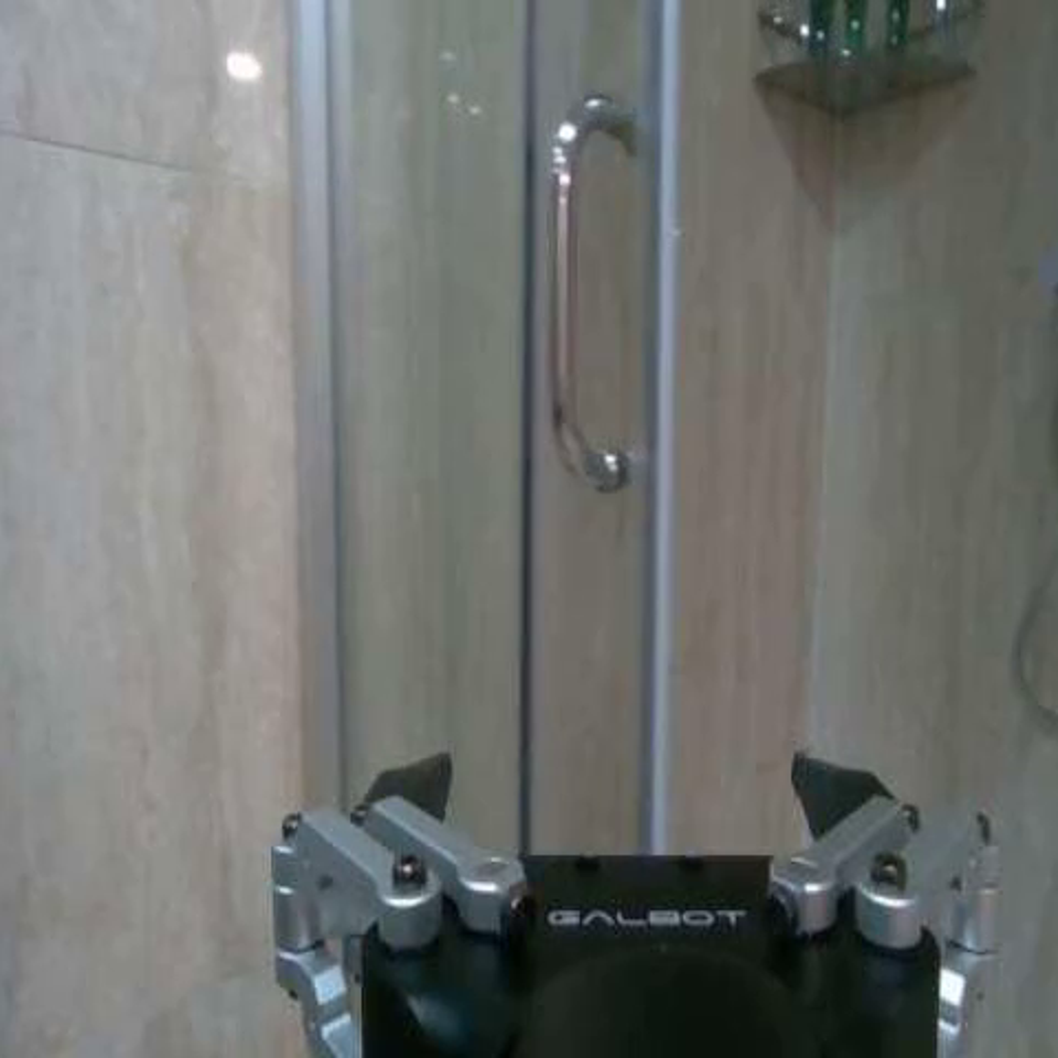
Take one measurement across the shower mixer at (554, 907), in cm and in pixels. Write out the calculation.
Physical span ≈ 16.0 cm
Endpoints: (274, 907), (997, 907)
Span in the image = 997 − 274 = 723 px
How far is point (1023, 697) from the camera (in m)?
0.968
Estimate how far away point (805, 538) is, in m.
1.227
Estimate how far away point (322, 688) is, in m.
0.727
